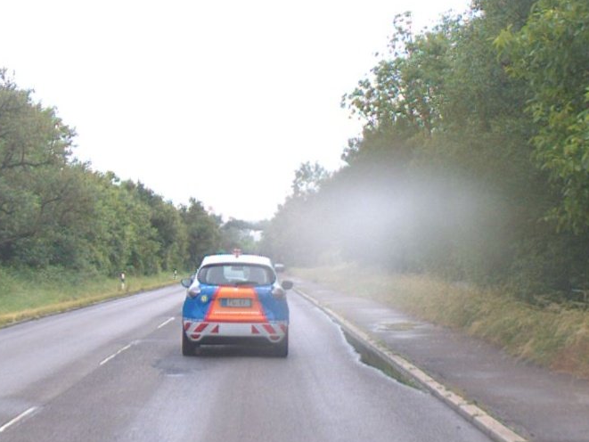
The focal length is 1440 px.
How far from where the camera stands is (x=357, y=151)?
79.9 meters

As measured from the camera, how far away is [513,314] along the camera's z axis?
2301cm

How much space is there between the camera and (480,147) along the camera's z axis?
997 inches

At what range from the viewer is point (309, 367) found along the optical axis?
66.1 ft

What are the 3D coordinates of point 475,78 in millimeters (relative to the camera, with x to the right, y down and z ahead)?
(3335, -2497, 26568)

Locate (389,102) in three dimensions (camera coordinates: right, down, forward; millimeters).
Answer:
(4557, -5392, 68970)

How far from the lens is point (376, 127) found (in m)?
77.8

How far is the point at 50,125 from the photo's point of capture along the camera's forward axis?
2657 inches

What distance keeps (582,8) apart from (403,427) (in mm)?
8226

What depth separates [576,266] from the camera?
25308 millimetres

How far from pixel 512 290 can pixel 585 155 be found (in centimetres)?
682

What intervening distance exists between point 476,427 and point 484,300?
1307cm

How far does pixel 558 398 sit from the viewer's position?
49.4 feet

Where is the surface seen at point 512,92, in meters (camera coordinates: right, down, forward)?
(3.98, -2.23, 26.26)

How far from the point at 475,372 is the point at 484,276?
31.9 feet

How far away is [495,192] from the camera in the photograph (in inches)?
1102
